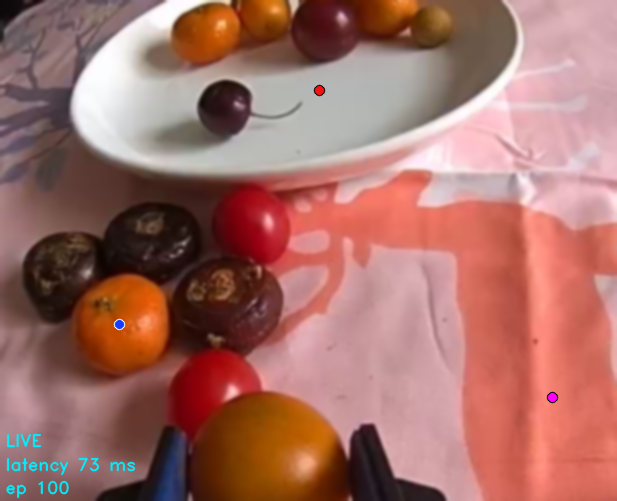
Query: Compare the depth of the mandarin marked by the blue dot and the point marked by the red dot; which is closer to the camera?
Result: the mandarin marked by the blue dot
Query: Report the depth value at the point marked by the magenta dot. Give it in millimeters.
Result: 164 mm
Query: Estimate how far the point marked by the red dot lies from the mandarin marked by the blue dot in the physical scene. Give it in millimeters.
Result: 177 mm
